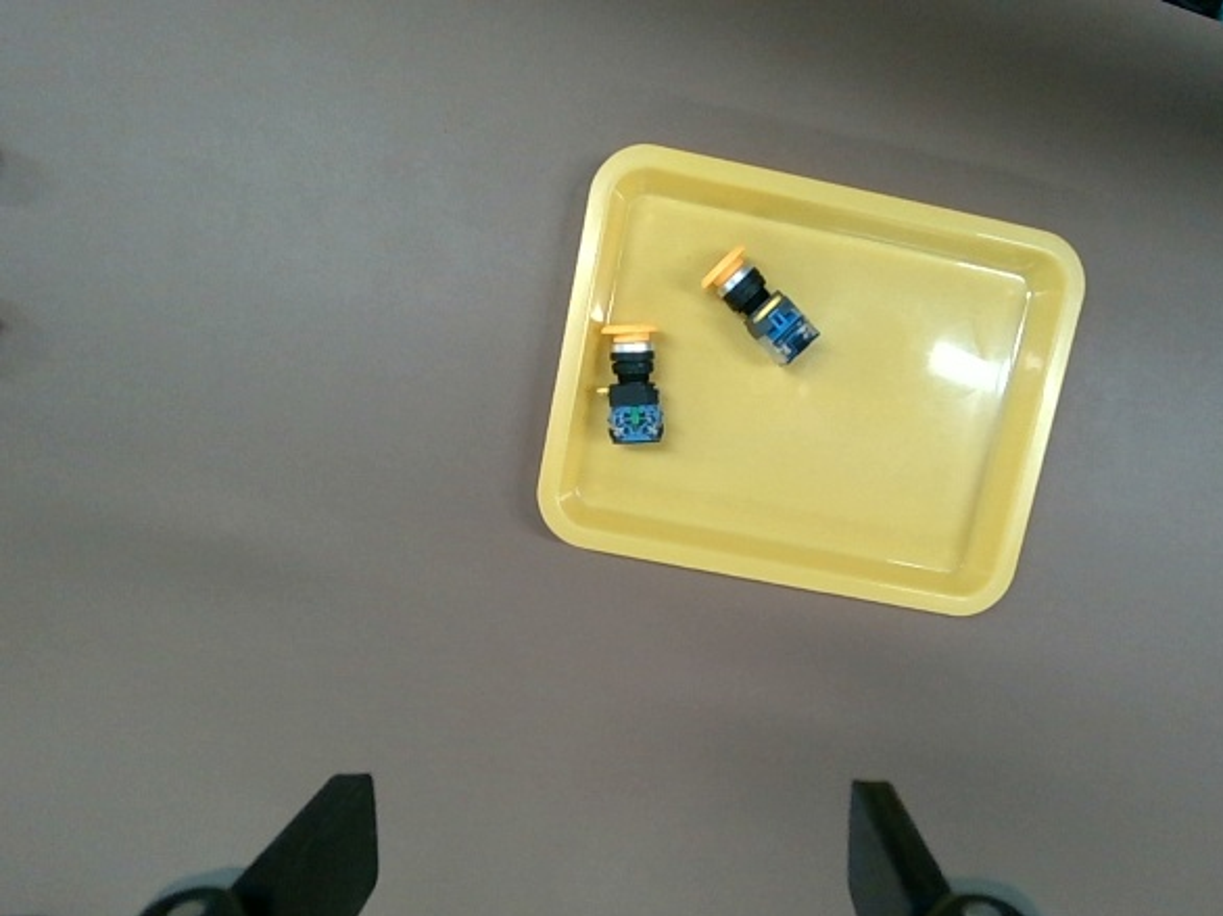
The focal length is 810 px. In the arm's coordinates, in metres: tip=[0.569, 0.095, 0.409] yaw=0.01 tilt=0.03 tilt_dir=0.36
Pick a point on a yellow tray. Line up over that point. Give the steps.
Yellow tray: pixel (865, 470)
Spot straight below the gripper: (636, 530)
Gap right in the picture ≈ 0.161 m
Gap up in the picture ≈ 0.037 m
Picture right, in the arm's axes = (cos(yaw), sin(yaw)) = (cos(0.01), sin(0.01)) = (1.000, 0.010)
Picture up, in the arm's axes = (-sin(yaw), cos(yaw)) = (-0.010, 1.000)
Move = gap right · picture right + gap up · picture up = 0.161 · (1.000, 0.010) + 0.037 · (-0.010, 1.000) = (0.161, 0.039) m
New position = tip + move = (0.569, 0.095) + (0.161, 0.039) = (0.730, 0.134) m
Length of the move = √(0.161² + 0.039²) = 0.166 m
Already lined up (within 0.02 m)? 0.166 ≥ 0.02, so no
